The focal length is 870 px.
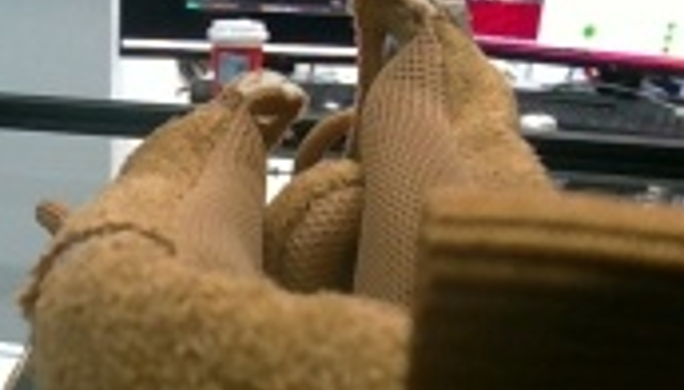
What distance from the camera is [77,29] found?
159.6cm

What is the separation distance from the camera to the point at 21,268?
5.538 feet

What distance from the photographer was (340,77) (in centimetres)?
167.4

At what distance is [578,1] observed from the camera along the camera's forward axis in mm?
1606

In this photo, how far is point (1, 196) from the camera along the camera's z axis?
65.04 inches

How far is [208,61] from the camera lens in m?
1.62
